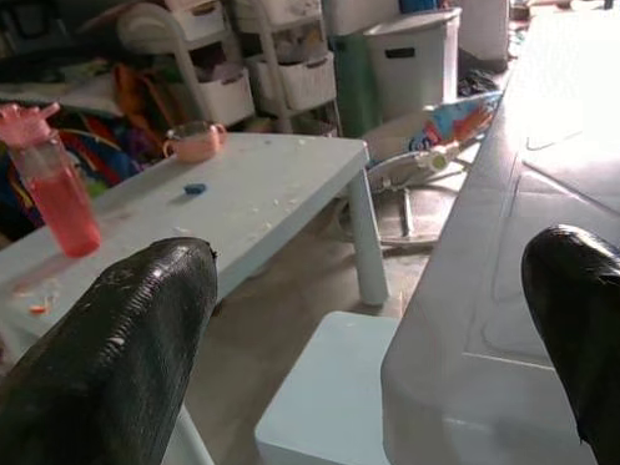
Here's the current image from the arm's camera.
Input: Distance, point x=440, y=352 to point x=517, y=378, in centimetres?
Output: Approximately 3.0 centimetres.
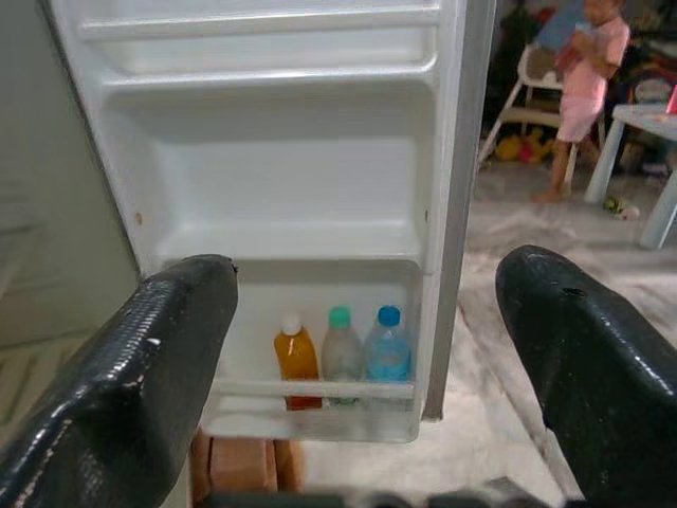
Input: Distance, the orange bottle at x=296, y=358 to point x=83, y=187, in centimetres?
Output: Approximately 34.8 centimetres.
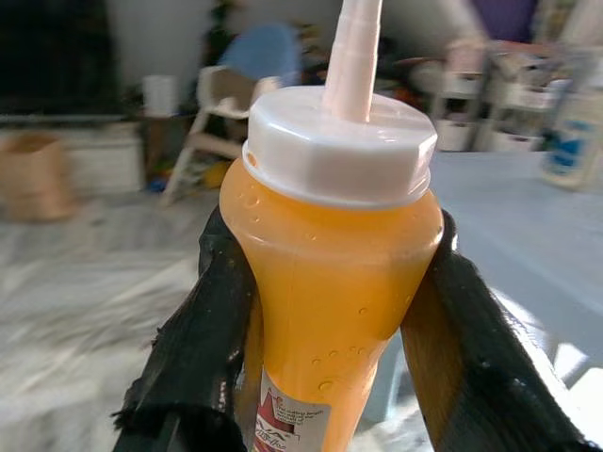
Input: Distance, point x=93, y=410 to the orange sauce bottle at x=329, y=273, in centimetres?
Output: Approximately 109.5 centimetres.
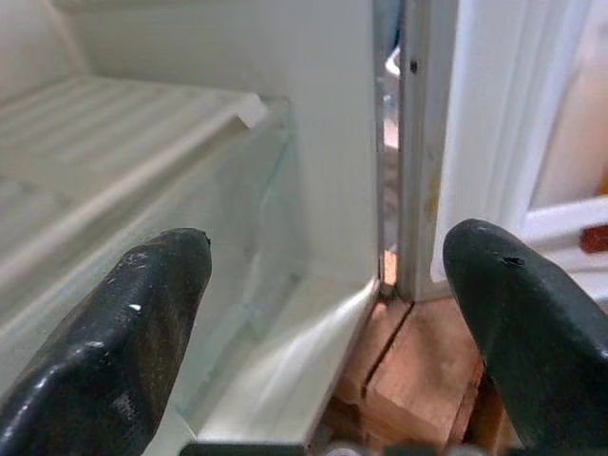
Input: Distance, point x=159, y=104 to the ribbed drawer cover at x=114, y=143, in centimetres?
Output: Approximately 6.5 centimetres.
